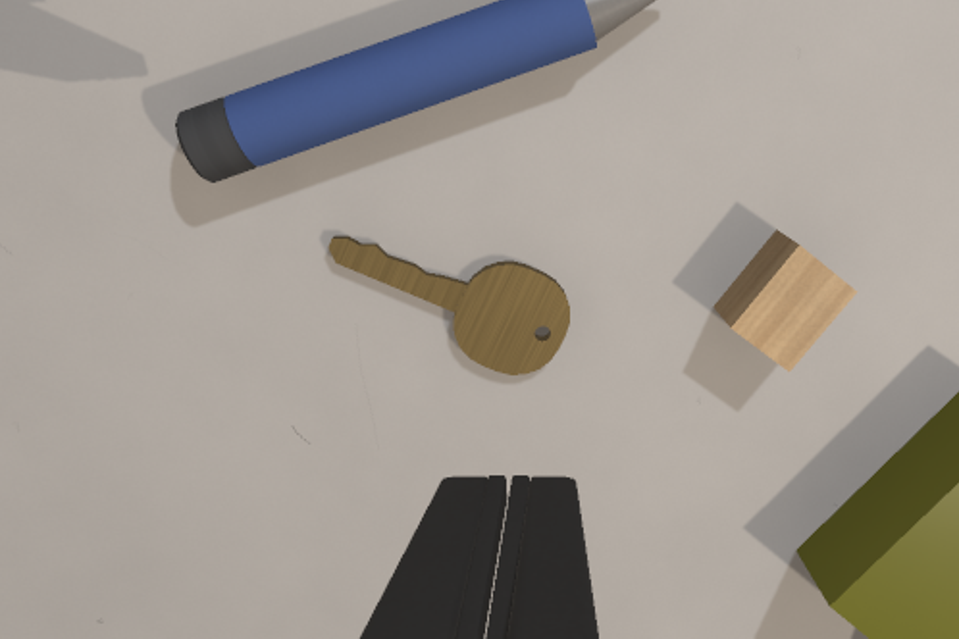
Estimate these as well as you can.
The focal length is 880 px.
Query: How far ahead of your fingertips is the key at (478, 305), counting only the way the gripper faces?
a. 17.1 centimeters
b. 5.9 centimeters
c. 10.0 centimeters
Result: c.
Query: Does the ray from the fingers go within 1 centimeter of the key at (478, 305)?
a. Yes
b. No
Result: b.
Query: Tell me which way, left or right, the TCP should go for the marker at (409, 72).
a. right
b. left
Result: b.
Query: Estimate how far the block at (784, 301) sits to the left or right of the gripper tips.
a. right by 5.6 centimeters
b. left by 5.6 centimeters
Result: a.
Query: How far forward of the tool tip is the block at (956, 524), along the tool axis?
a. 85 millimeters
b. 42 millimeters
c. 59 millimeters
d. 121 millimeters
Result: a.
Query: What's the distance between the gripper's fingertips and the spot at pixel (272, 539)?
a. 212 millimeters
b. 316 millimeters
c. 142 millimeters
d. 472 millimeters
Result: c.
